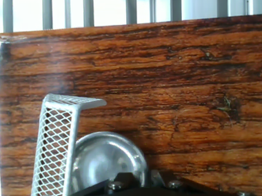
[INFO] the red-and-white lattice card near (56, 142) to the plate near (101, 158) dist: 5.3 centimeters
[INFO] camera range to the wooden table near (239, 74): 25.9 centimeters
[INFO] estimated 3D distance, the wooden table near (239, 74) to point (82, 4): 15.5 centimeters
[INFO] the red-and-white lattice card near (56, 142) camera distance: 22.4 centimeters
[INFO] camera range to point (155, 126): 27.6 centimeters
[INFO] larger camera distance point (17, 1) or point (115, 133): Point (17, 1)
